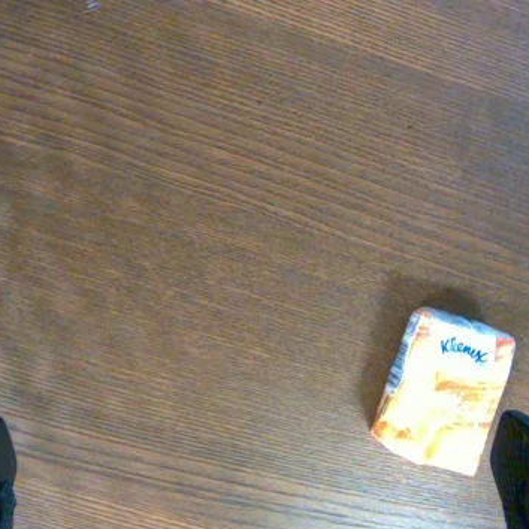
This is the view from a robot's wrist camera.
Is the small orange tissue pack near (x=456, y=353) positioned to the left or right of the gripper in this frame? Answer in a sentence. To line up with the small orange tissue pack near (x=456, y=353), the gripper must shift right.
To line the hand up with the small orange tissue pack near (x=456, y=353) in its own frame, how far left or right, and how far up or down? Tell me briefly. It's 4.0 inches right and 3.0 inches down.
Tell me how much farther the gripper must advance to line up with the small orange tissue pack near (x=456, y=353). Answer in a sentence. Moving straight along its axis, the tool tip reaches the level of the small orange tissue pack near (x=456, y=353) after 5.3 inches.
